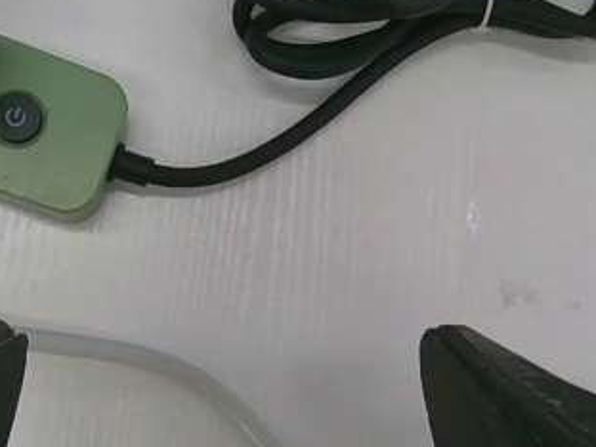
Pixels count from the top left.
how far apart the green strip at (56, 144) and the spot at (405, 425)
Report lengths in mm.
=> 156 mm.
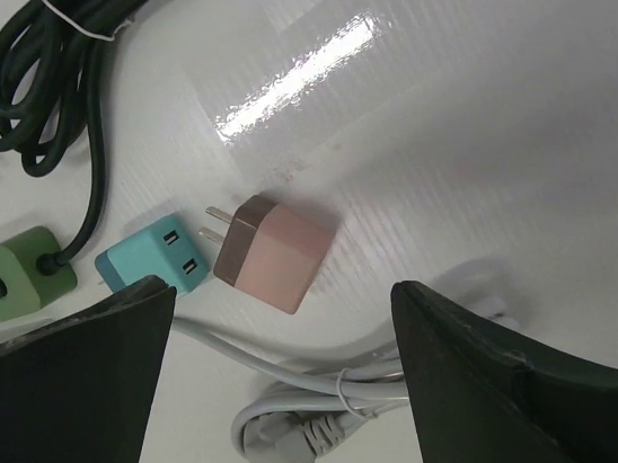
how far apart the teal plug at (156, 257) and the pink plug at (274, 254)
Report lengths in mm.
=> 63 mm.
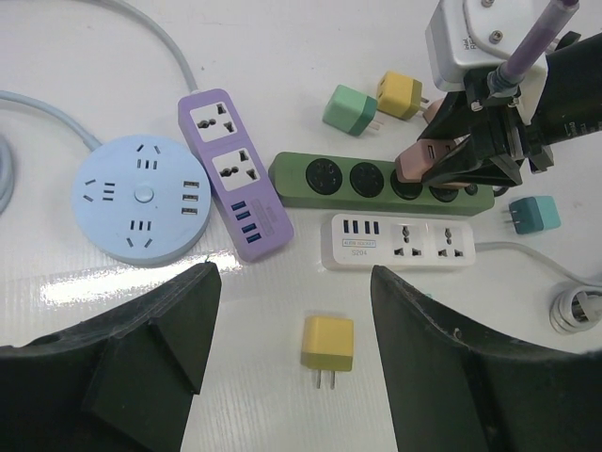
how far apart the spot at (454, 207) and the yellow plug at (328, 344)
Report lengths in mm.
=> 201 mm.
